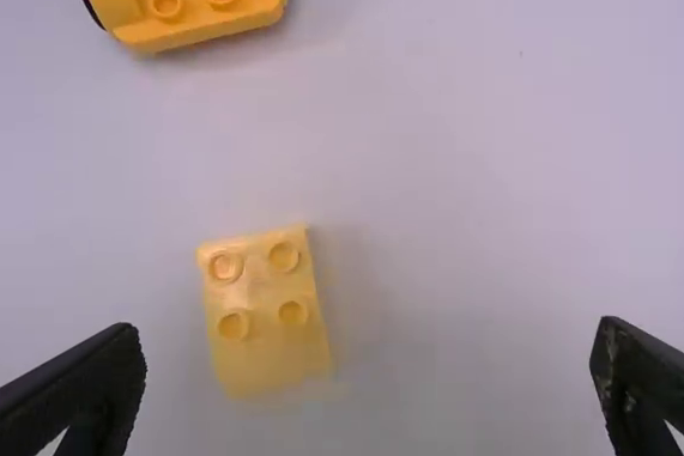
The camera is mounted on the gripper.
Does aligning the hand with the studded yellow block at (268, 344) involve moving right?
nope

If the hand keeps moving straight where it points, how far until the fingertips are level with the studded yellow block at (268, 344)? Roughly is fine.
~1 in

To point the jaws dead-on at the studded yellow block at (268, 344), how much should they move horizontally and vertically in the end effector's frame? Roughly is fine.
1 in left, then 1 in down

